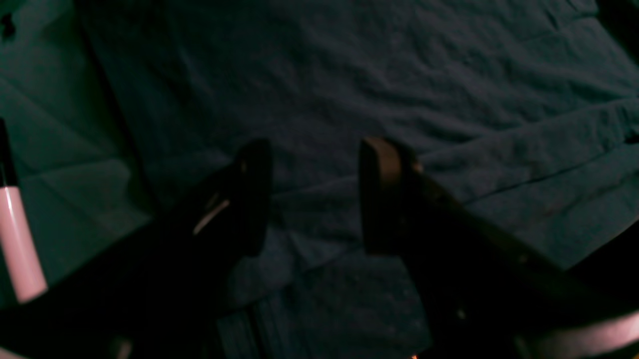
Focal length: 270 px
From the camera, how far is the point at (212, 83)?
Maybe 17.5 centimetres.

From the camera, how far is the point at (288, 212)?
Maybe 17.8 centimetres.

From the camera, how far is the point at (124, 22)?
Maybe 16.6 centimetres.

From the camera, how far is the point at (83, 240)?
Maybe 15.4 centimetres.

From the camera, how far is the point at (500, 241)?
Maybe 6.0 centimetres.

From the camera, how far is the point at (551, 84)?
Maybe 23.5 centimetres.

